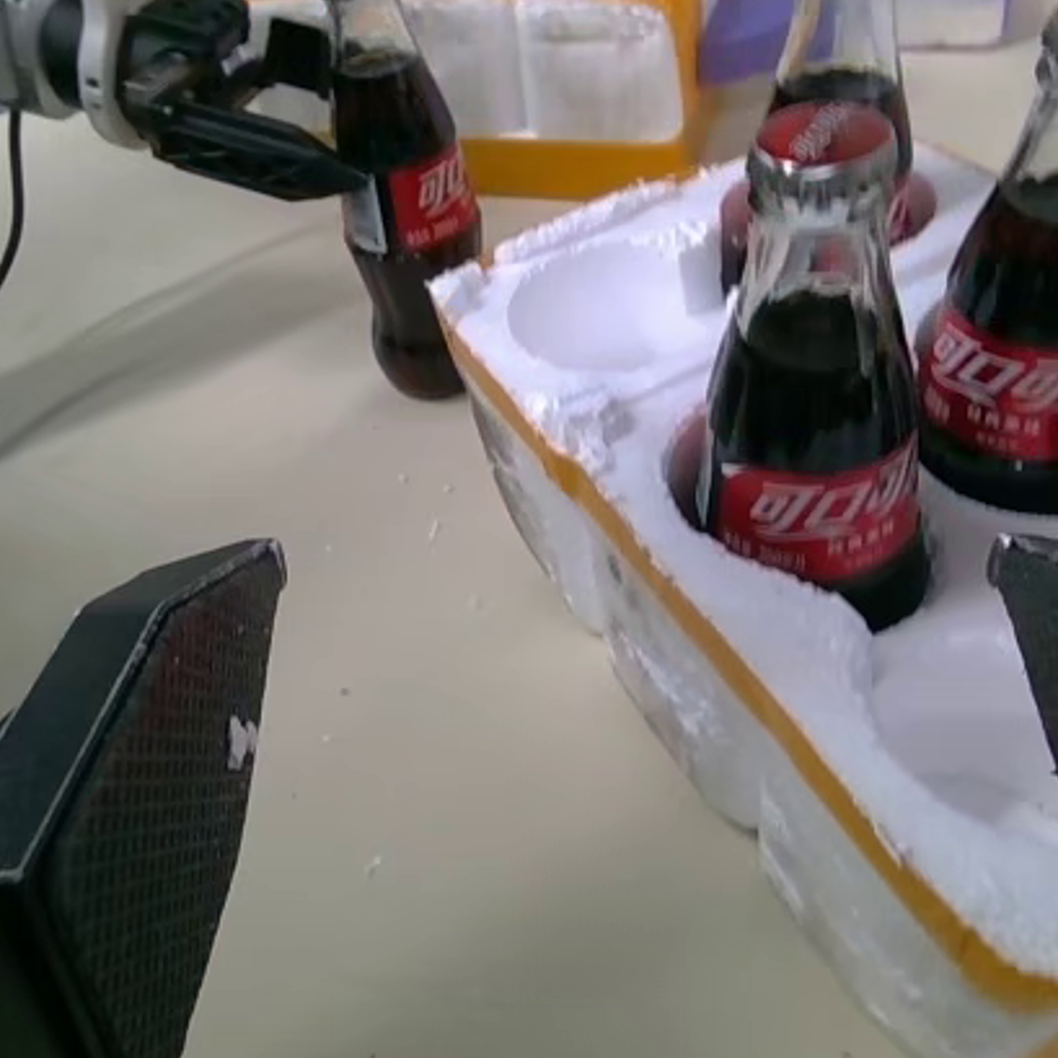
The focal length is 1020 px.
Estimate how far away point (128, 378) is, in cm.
48.2
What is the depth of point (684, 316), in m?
0.310
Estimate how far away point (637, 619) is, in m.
0.260
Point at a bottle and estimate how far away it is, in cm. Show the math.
Location: (805, 487)
Edge pixels: (713, 376), (909, 361)
Span in pixels = √((909 − 713)² + (376 − 361)²) = 197 px
Actual span ≈ 4.1 cm
Distance = focal length × actual span / span in pixels = 1020 × 4.1 / 197 = 21.2 cm
